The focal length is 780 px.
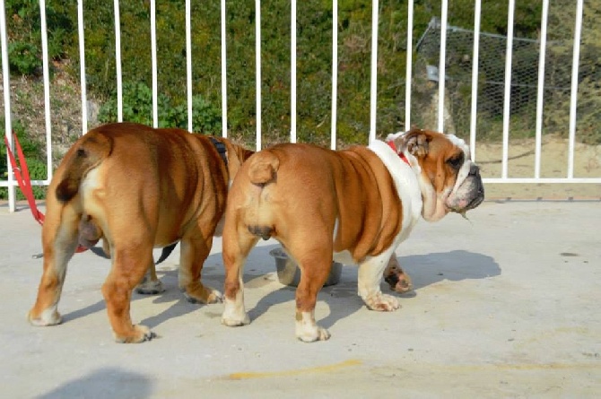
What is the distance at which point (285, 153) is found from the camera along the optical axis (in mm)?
3734

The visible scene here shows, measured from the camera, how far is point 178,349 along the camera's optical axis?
3.54 m

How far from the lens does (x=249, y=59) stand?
460 inches

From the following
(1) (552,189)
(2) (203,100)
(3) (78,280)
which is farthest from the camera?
(2) (203,100)

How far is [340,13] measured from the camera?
39.9 feet

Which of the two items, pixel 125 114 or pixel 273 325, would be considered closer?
pixel 273 325

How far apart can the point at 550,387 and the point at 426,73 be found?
9183mm

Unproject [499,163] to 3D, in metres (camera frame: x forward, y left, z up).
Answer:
(10.44, -2.65, 0.48)

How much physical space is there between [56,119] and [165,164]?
7.17 metres

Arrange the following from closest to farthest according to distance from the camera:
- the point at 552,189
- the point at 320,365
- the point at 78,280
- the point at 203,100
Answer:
the point at 320,365, the point at 78,280, the point at 552,189, the point at 203,100

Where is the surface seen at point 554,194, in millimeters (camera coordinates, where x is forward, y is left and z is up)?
(8617, -2796, 59)

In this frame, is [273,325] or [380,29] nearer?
[273,325]

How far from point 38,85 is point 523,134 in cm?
696

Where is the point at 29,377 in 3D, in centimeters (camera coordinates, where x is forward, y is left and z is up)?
(320, 111, -73)

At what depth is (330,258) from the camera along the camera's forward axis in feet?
11.9

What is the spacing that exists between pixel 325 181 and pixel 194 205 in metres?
0.74

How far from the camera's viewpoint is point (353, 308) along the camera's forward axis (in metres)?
4.27

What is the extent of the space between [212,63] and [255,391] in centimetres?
895

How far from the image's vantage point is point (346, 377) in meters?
3.23

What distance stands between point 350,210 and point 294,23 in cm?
364

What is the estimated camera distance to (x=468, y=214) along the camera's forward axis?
709 cm

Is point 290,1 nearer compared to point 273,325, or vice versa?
point 273,325

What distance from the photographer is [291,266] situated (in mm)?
4641
